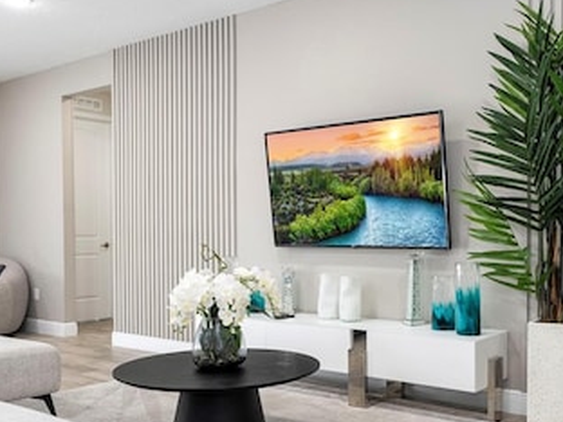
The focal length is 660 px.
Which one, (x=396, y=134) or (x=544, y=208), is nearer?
(x=544, y=208)

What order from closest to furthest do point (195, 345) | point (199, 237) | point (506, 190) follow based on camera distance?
1. point (195, 345)
2. point (506, 190)
3. point (199, 237)

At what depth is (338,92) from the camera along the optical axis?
4282 mm

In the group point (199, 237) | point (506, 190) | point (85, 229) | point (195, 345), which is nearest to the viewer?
point (195, 345)

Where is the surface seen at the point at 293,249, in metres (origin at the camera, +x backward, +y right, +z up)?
(-4.52, 0.09, -0.27)

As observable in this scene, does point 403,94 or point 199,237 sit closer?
point 403,94

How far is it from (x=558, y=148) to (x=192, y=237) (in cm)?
301

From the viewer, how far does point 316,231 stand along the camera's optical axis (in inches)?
168

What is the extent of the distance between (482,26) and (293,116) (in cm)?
143

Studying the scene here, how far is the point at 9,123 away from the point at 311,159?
13.7ft

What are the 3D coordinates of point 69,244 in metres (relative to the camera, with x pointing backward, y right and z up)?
(-6.49, -2.01, -0.33)

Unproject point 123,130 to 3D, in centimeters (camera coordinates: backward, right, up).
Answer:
(-580, -133, 68)

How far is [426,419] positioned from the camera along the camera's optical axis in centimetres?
339

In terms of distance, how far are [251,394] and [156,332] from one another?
2715 mm

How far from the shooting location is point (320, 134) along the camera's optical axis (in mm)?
4217

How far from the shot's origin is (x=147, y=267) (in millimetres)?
5588

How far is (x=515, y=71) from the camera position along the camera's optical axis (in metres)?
3.22

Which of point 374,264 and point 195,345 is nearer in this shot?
point 195,345

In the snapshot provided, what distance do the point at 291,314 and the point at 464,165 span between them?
148 cm

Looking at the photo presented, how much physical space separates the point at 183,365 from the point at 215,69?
8.78 feet

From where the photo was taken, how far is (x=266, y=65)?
471 centimetres

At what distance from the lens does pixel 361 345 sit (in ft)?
12.2

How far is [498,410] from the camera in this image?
3391 millimetres
